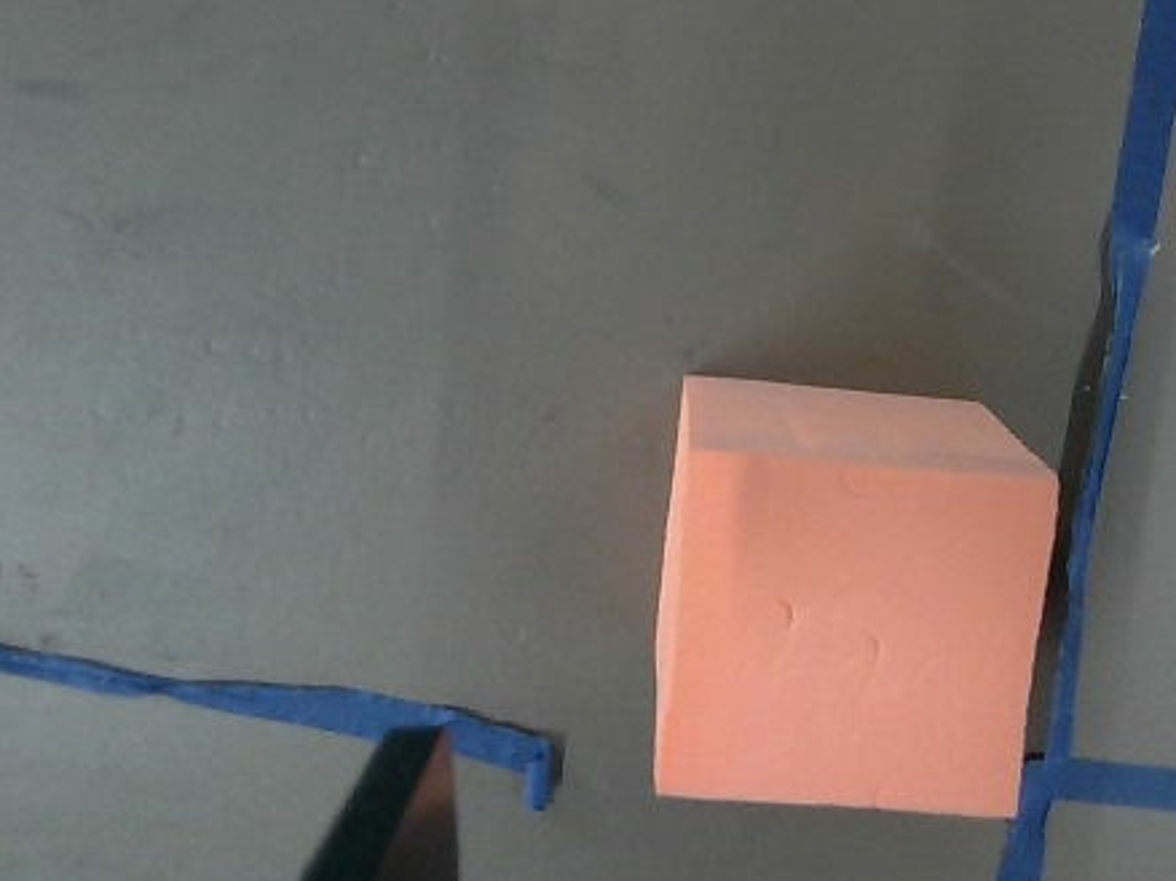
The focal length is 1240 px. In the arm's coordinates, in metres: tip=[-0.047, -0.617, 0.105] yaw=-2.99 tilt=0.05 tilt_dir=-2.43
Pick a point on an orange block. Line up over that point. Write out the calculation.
Orange block: pixel (861, 539)
Where the gripper would land: (796, 643)
Gap right in the image ≈ 0.010 m
Gap up in the image ≈ 0.017 m
Image right, in the arm's axes = (cos(yaw), sin(yaw)) = (cos(-2.99), sin(-2.99)) = (-0.989, -0.151)
Image up, in the arm's axes = (-sin(yaw), cos(yaw)) = (0.151, -0.989)
Move = gap right × image right + gap up × image up = 0.010 × (-0.989, -0.151) + 0.017 × (0.151, -0.989) = (-0.007, -0.018) m
Target = tip + move = (-0.047, -0.617) + (-0.007, -0.018) = (-0.054, -0.635) m
Length of the move = √((-0.007)² + (-0.018)²) = 0.019 m
Lined up already (within 0.02 m)? 0.019 < 0.02, so yes
